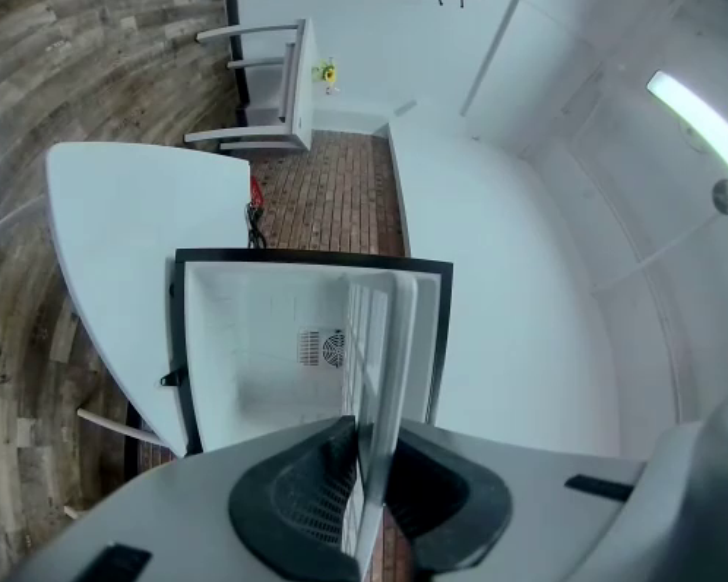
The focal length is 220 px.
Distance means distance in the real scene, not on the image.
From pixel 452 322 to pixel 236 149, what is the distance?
214.6cm

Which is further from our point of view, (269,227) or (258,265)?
(269,227)

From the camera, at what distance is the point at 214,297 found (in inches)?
14.94

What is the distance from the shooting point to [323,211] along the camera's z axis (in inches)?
54.52

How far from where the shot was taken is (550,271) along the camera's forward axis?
131.8 cm

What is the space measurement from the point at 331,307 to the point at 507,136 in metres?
2.74

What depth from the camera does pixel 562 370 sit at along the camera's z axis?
0.98 meters

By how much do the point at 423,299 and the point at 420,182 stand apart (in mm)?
1372

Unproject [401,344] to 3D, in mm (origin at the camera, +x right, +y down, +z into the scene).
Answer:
(12, 17, 69)

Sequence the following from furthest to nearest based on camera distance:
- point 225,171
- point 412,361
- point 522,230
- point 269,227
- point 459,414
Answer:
point 522,230 → point 269,227 → point 459,414 → point 225,171 → point 412,361

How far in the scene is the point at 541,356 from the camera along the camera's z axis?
100.6 cm

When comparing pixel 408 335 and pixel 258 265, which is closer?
pixel 408 335

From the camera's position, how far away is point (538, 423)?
2.736 ft

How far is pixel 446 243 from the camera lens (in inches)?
48.62

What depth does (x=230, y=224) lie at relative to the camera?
0.54 meters

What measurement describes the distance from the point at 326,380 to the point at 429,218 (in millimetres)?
1137

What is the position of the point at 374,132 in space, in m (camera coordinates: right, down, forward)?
(0.109, -1.591, 1.981)

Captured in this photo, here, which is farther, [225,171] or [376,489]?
[225,171]

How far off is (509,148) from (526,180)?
51.4 cm

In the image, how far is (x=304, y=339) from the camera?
0.53 meters

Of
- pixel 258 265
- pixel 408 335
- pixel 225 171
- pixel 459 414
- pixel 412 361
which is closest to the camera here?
pixel 408 335

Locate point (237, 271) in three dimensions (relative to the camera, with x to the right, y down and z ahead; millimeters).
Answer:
(-203, -35, 328)

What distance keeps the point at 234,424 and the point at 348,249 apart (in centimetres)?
103.6
